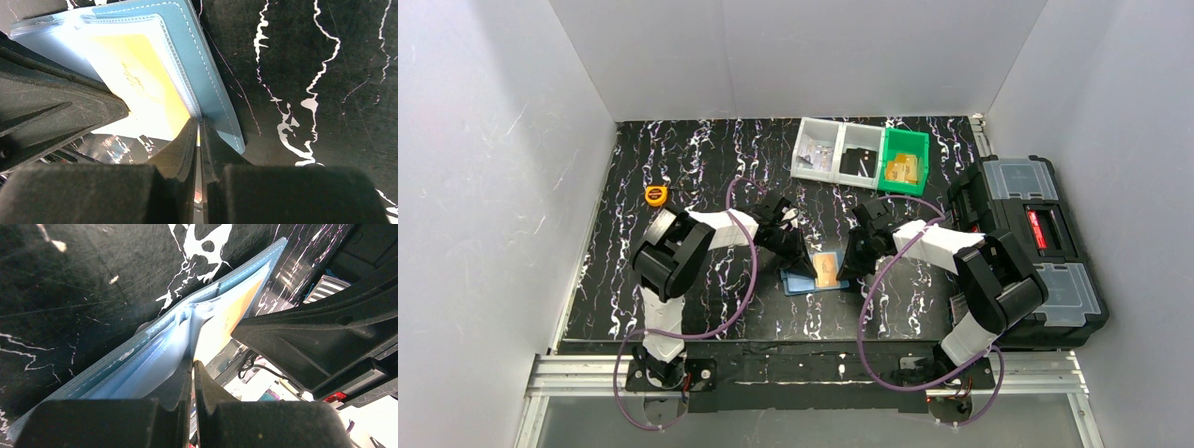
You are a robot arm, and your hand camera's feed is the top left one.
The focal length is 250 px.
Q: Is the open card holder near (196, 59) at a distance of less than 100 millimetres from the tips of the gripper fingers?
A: yes
